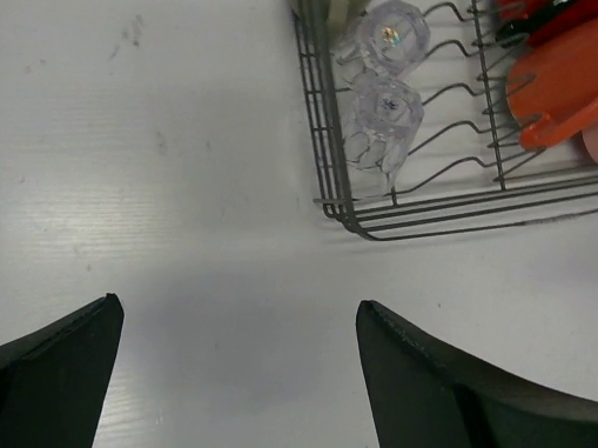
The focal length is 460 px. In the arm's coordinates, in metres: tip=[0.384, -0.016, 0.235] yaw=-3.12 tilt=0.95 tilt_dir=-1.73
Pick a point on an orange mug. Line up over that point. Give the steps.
Orange mug: at (575, 80)
Spot straight below the gripper: (181, 289)
Error right in the picture ≈ 0.290 m
Error up in the picture ≈ 0.163 m
Picture right, in the arm's axes = (cos(yaw), sin(yaw)) = (cos(-3.12), sin(-3.12)) = (-1.000, -0.022)
Picture up, in the arm's axes = (-sin(yaw), cos(yaw)) = (0.022, -1.000)
Move = error right × picture right + error up × picture up = 0.290 × (-1.000, -0.022) + 0.163 × (0.022, -1.000) = (-0.286, -0.169) m
Goal = tip + move = (0.384, -0.016) + (-0.286, -0.169) = (0.098, -0.185) m
Distance to move = √((-0.286)² + (-0.169)²) = 0.332 m
Lined up before the move (within 0.02 m)? 0.332 ≥ 0.02, so no
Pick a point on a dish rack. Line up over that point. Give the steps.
Dish rack: at (467, 179)
Spot straight below the gripper: (181, 289)
Error right in the picture ≈ 0.260 m
Error up in the picture ≈ 0.102 m
Picture right, in the arm's axes = (cos(yaw), sin(yaw)) = (cos(-3.12), sin(-3.12)) = (-1.000, -0.022)
Picture up, in the arm's axes = (-sin(yaw), cos(yaw)) = (0.022, -1.000)
Move = error right × picture right + error up × picture up = 0.260 × (-1.000, -0.022) + 0.102 × (0.022, -1.000) = (-0.258, -0.108) m
Goal = tip + move = (0.384, -0.016) + (-0.258, -0.108) = (0.126, -0.124) m
Distance to move = √((-0.258)² + (-0.108)²) = 0.280 m
Lined up before the move (within 0.02 m)? 0.280 ≥ 0.02, so no
